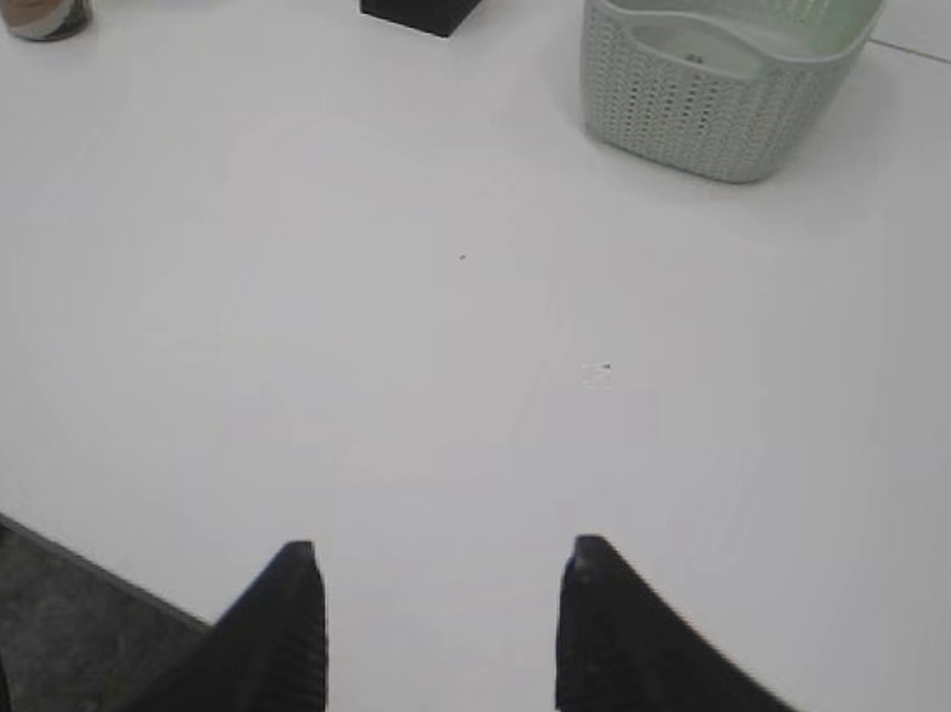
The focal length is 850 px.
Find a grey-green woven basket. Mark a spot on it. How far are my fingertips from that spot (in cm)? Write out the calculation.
Where the fingertips would meet: at (439, 563), depth: about 12.1 cm
Grey-green woven basket: at (718, 80), depth: about 45.1 cm
Ahead = object depth - fingertip depth = 45.1 - 12.1 = 33.0 cm
Right of the fingertips: about 14.4 cm
Down from the fingertips: about -18.5 cm
Distance = sqrt(ahead^2 + right^2 + down^2) = sqrt(33.0^2 + 14.4^2 + (-18.5)^2) = 40.5 cm
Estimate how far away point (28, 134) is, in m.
0.52
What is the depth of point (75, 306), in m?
0.44
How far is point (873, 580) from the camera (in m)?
0.36
